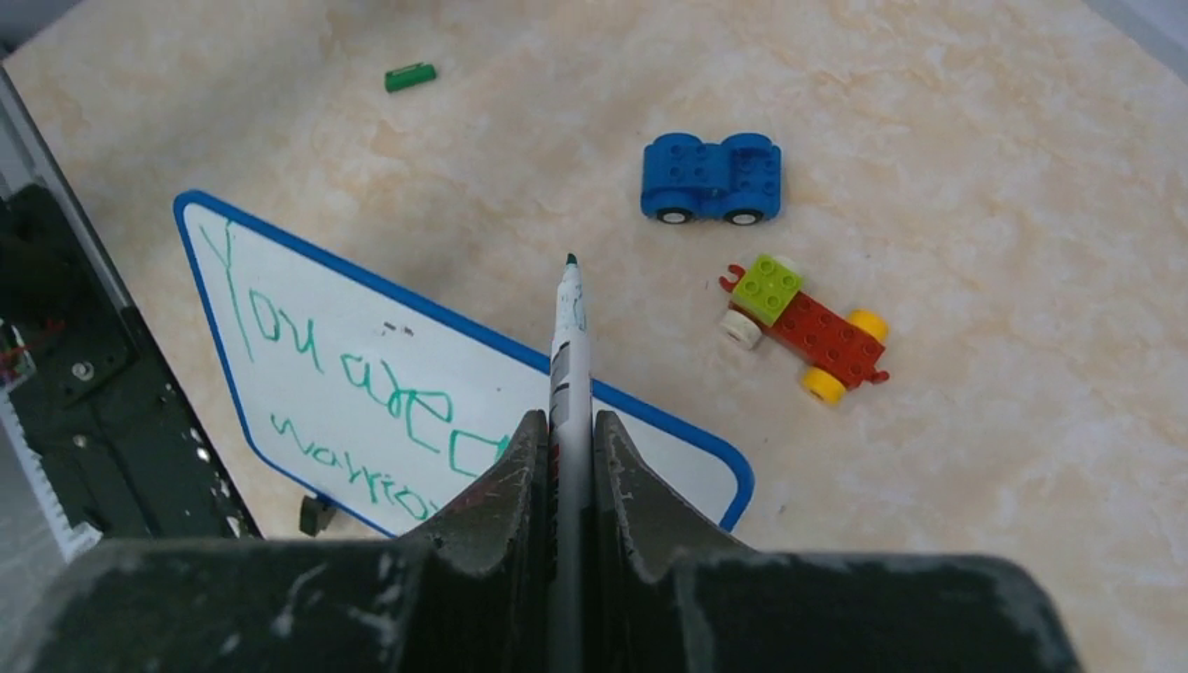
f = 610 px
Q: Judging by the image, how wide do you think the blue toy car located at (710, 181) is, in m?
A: 0.049 m
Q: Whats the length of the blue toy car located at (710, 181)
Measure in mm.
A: 95 mm
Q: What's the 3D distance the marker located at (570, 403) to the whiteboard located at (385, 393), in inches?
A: 7.5 in
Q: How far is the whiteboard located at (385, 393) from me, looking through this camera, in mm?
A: 301 mm
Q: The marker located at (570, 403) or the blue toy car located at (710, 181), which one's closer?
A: the marker
